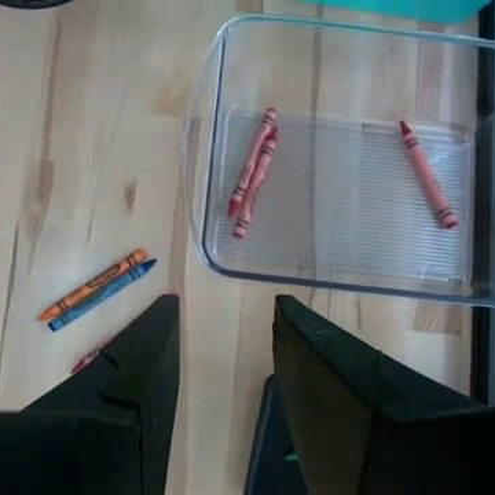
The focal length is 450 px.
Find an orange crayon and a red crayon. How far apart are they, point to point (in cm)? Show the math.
Orange crayon: at (132, 260), depth ≈ 33.6 cm
Red crayon: at (432, 190), depth ≈ 35.2 cm
Gap in the image plane ≈ 24.2 cm
Depth gap = 35.2 − 33.6 = 1.6 cm
Straight-line distance = √(gap in the image plane² + depth gap²) = √(24.2² + 1.6²) = 24.3 cm
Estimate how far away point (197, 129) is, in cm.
35.6
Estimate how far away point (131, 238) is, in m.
0.344
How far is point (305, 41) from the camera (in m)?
0.368
